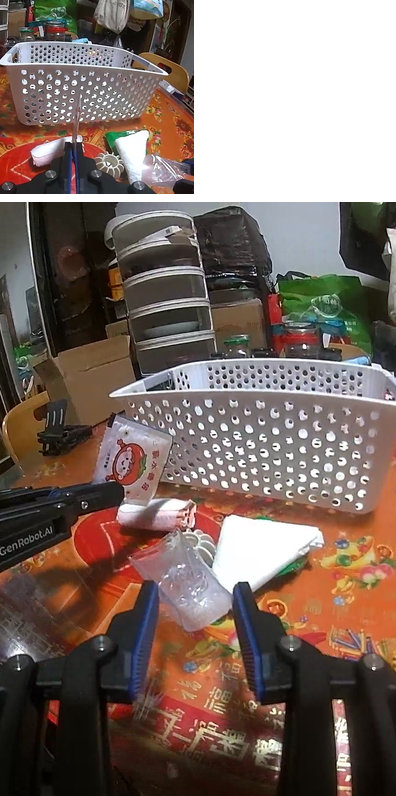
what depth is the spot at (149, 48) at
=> 2223 mm
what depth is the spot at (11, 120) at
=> 231 mm
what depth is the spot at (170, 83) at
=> 769 mm
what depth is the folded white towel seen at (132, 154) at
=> 174 mm
